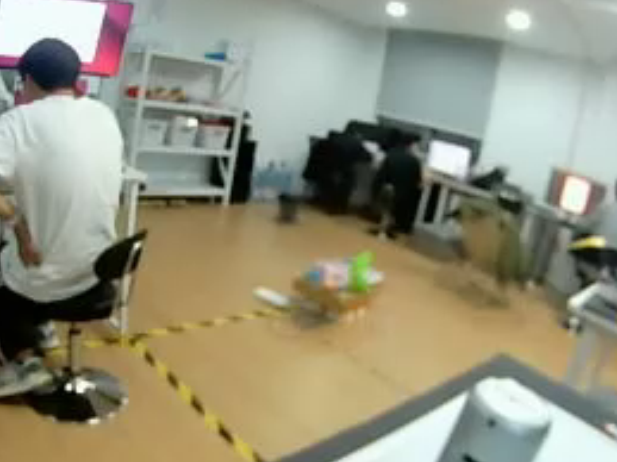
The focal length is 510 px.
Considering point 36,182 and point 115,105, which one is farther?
point 115,105

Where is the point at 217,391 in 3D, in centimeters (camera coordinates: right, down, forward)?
(-34.9, 62.6, 187.5)

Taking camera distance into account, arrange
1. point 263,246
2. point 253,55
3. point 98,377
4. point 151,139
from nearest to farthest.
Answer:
point 98,377, point 263,246, point 151,139, point 253,55

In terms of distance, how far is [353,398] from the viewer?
2033 mm

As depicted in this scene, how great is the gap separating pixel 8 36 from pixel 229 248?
2.336m

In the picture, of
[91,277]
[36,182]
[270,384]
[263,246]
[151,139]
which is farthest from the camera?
[151,139]

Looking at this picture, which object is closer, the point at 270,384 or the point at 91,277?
the point at 91,277

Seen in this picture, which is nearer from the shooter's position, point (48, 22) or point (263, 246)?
point (48, 22)

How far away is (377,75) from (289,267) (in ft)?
11.805

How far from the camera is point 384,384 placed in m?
2.212

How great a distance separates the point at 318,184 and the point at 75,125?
15.170ft

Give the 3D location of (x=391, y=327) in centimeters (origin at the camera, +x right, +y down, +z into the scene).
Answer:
(49.0, 55.3, 287.4)

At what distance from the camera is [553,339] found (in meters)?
3.286

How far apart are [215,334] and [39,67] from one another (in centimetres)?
150.7

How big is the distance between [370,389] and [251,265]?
5.071 ft

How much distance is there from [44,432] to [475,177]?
15.110 ft

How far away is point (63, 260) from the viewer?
1.334 meters

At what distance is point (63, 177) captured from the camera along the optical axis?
4.184ft

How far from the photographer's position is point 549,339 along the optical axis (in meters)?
3.262

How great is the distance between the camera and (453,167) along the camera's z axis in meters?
5.346

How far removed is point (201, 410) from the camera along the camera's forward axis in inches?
68.23

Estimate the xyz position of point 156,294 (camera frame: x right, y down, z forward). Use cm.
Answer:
(-82.8, 33.8, 264.7)

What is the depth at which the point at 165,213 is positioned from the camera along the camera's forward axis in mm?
4403
